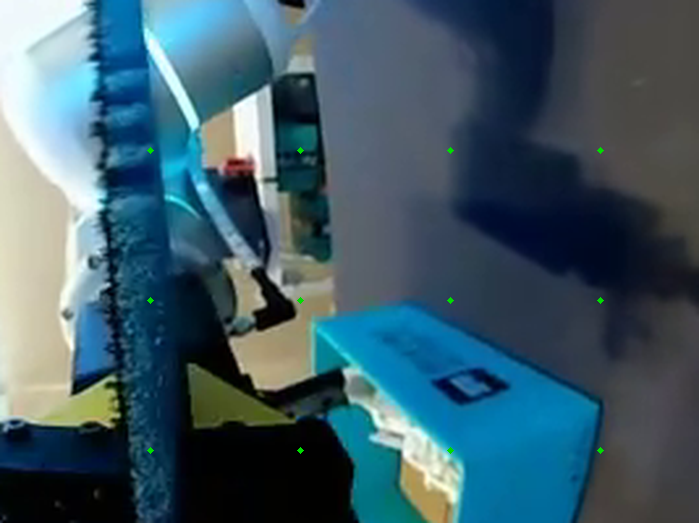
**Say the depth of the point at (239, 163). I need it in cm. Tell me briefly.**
Estimated at 179.8 centimeters.

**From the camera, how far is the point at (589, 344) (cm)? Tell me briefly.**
43.3 centimeters, roughly.

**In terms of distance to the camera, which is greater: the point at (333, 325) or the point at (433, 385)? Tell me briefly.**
It's the point at (333, 325).

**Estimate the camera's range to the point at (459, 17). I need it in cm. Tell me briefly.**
About 52.4 centimeters.

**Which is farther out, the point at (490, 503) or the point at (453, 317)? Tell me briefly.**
The point at (453, 317) is further away.

